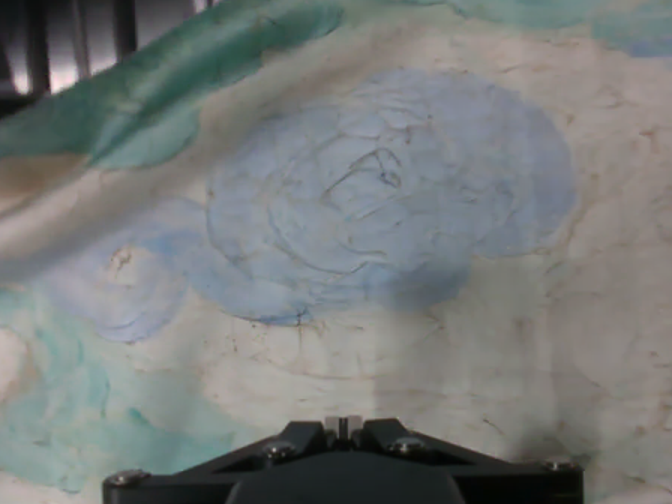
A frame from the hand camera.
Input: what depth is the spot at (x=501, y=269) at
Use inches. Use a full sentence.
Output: From the viewpoint of this photo, the spot at (x=501, y=269) is 10.8 inches away.
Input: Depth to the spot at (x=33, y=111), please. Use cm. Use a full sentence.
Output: The spot at (x=33, y=111) lies at roughly 26.9 centimeters from the camera.
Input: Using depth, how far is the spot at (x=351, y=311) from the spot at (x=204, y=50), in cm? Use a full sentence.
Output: The spot at (x=351, y=311) and the spot at (x=204, y=50) sit about 12.2 centimeters from each other.
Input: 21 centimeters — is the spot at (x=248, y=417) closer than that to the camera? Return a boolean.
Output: false
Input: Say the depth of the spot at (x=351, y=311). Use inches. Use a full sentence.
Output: The spot at (x=351, y=311) lies at roughly 11.1 inches from the camera.
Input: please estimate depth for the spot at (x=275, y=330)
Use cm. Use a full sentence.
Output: From where the picture was taken, the spot at (x=275, y=330) is about 28.6 centimeters away.
